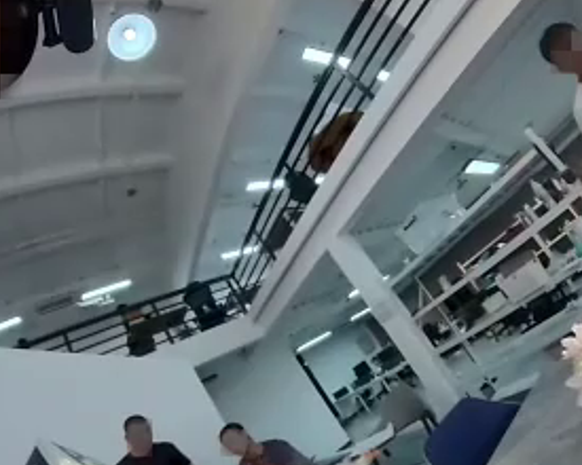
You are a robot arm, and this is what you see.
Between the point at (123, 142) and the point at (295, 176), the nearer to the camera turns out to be the point at (295, 176).
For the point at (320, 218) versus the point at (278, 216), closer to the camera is the point at (320, 218).
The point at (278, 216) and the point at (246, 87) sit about one hundred ninety centimetres from each other.
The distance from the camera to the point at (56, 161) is five hundred six centimetres.
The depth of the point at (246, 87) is four hundred fifty-eight centimetres.
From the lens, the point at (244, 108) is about four hundred eighty-four centimetres away.
